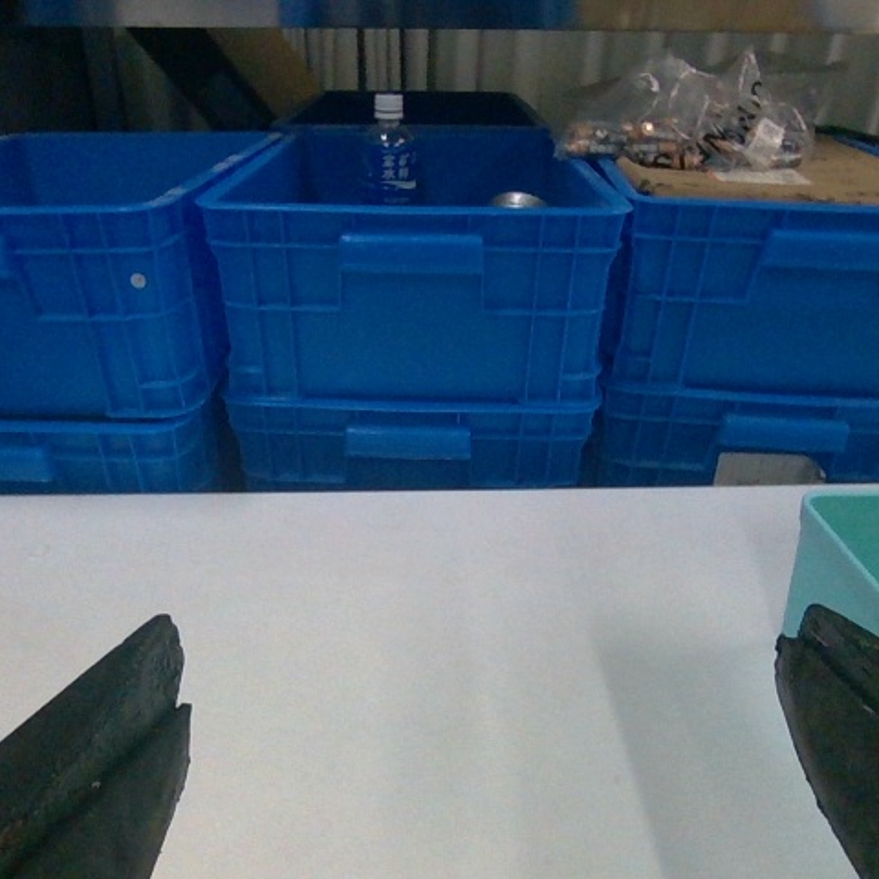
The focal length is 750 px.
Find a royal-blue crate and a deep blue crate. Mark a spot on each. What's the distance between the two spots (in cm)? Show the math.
Royal-blue crate: pixel (451, 297), depth: about 56.1 cm
Deep blue crate: pixel (764, 297), depth: about 59.5 cm
Gap across the image: about 25.2 cm
Depth gap = 59.5 - 56.1 = 3.4 cm
Total distance = sqrt(gap across the image^2 + depth gap^2) = sqrt(25.2^2 + 3.4^2) = 25.4 cm
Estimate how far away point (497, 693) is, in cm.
41.6
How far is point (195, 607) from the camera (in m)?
0.479
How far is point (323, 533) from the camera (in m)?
0.544
